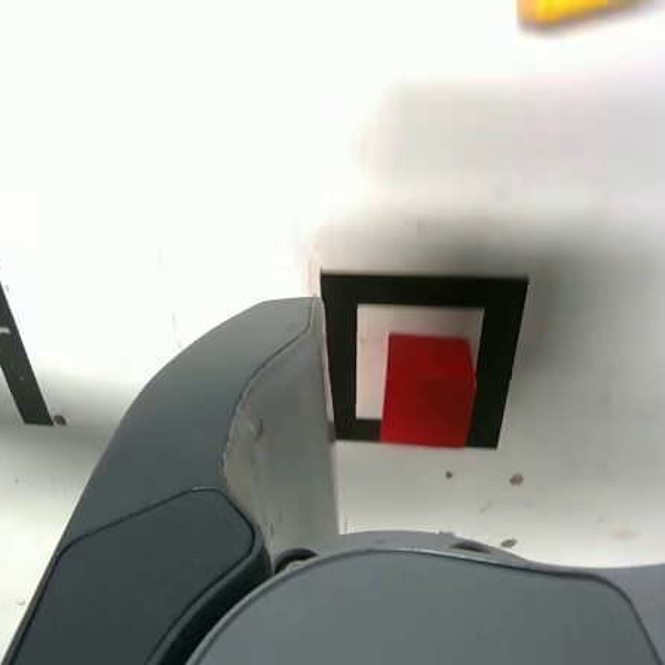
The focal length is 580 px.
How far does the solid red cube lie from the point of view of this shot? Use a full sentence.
From where the picture was taken, the solid red cube is about 25.7 cm away.
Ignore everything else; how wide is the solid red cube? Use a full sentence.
The span of the solid red cube from edge to edge is 3.9 cm.
